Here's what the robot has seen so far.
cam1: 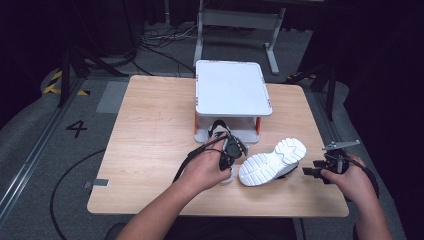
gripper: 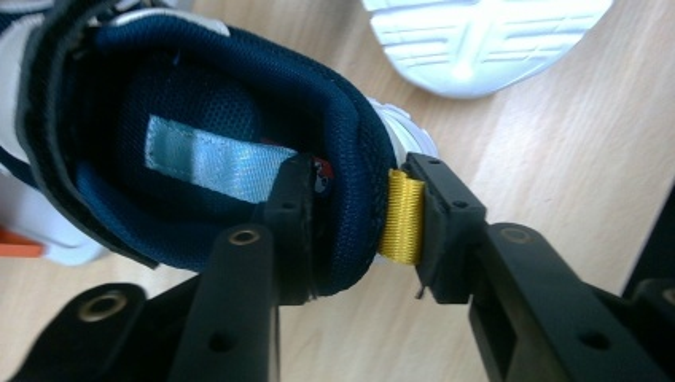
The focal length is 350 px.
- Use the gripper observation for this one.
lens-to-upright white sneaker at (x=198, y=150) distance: 10.9 centimeters
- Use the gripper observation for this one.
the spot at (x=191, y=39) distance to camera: 9.2 centimeters
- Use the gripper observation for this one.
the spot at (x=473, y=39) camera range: 12.8 centimeters
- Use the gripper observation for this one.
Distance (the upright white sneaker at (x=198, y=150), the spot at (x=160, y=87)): 2.1 centimeters
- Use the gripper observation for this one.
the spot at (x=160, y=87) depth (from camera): 9.8 centimeters
